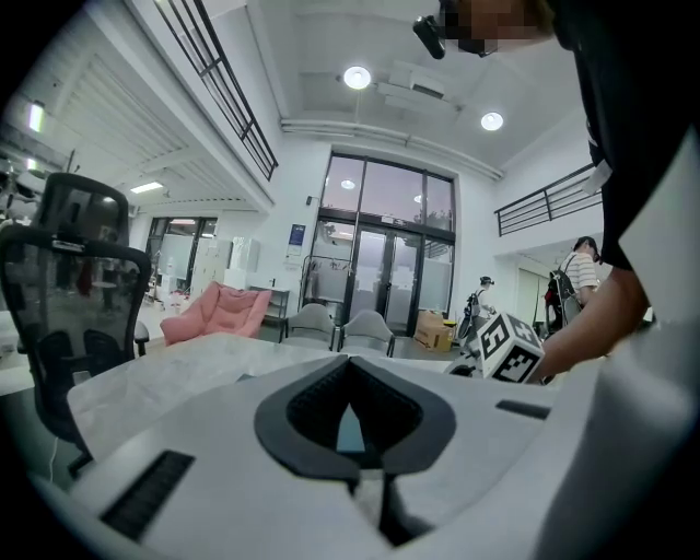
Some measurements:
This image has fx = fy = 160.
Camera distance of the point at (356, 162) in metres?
3.89 meters

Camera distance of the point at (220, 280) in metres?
2.86 meters

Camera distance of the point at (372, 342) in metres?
2.45 meters

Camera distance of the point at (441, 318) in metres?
3.37 meters

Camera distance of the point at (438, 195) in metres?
4.01 meters

